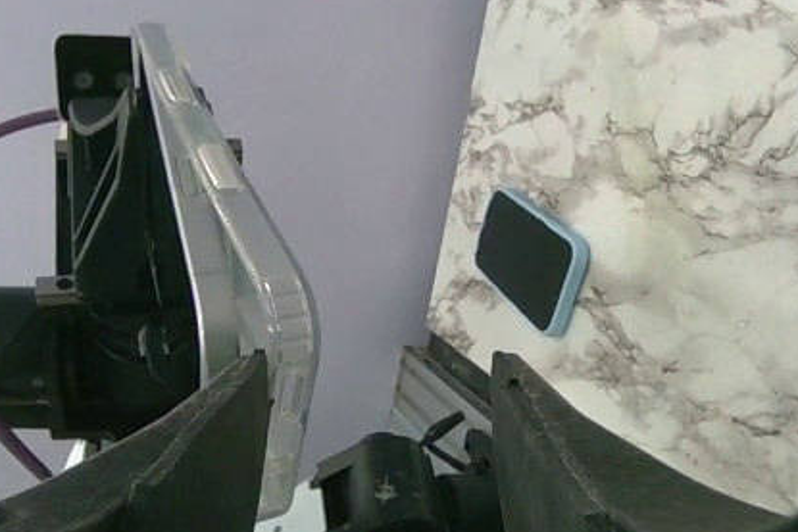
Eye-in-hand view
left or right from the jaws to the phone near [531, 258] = right
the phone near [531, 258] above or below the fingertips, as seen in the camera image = above
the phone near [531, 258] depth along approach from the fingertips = 29.5 cm
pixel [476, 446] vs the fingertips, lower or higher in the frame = lower
